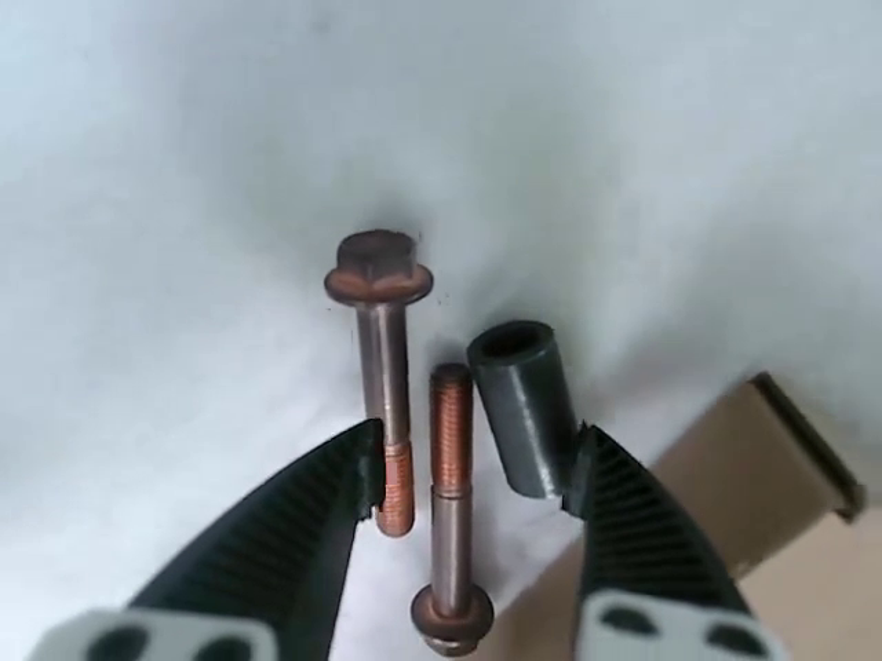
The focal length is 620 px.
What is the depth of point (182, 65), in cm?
11.0
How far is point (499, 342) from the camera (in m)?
0.134
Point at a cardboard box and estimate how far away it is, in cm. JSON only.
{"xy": [751, 446], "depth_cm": 13.8}
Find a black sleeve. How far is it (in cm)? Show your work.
Position in the image: (524, 405)
Endpoints: (494, 436), (572, 410)
Size in the image = sqrt((572 - 494)^2 + (436 - 410)^2) = 82 px
True size ≈ 1.8 cm
Distance = focal length * true size / size in the image = 620 * 1.8 / 82 = 13.6 cm
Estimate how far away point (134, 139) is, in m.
0.118
